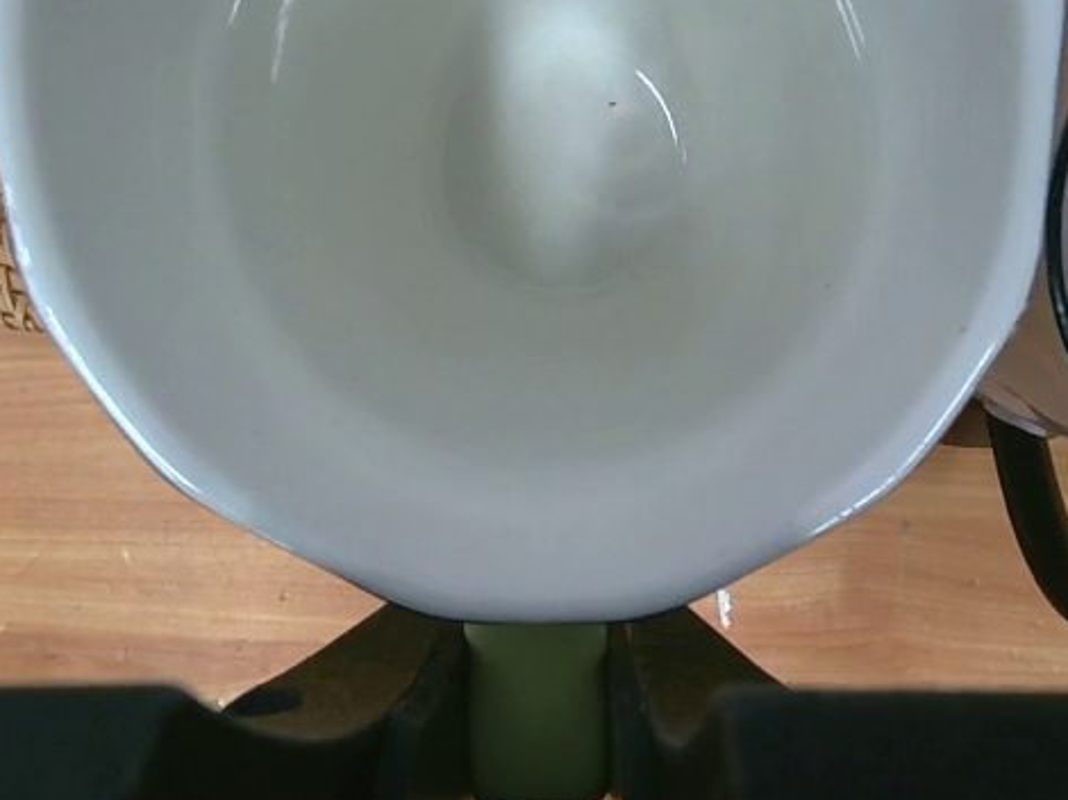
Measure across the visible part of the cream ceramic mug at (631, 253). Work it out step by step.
True size ≈ 8.8 cm
Endpoints: (17, 253), (1035, 253)
Size in the image = 1035 - 17 = 1018 px
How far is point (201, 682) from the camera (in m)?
0.225
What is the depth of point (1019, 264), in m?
0.080
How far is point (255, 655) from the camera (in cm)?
22.5
